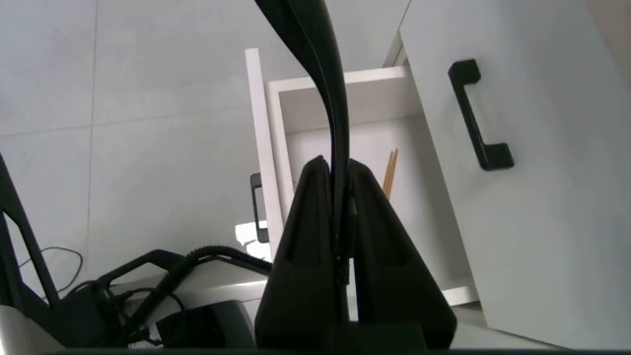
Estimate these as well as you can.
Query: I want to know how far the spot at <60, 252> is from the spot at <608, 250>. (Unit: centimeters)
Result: around 111.3 cm
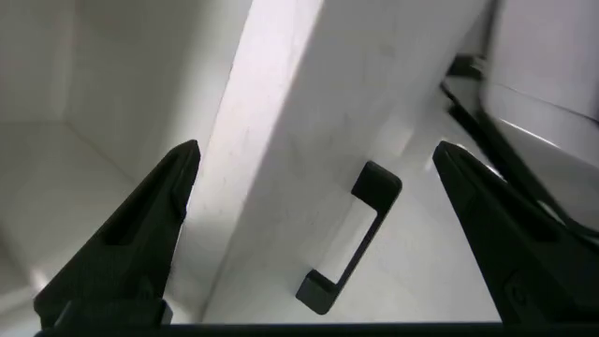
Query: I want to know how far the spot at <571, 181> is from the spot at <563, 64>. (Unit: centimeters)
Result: around 11.7 cm
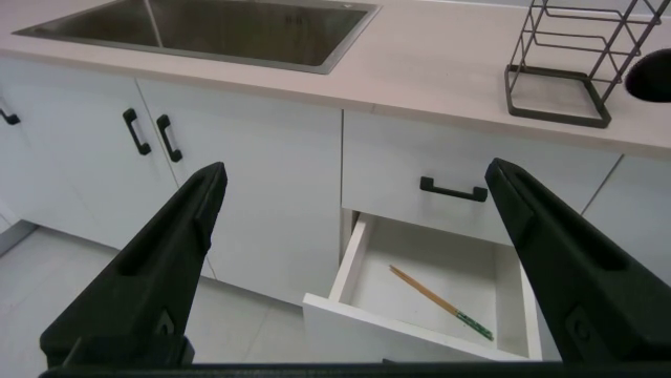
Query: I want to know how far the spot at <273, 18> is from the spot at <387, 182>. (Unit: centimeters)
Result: around 58.1 cm
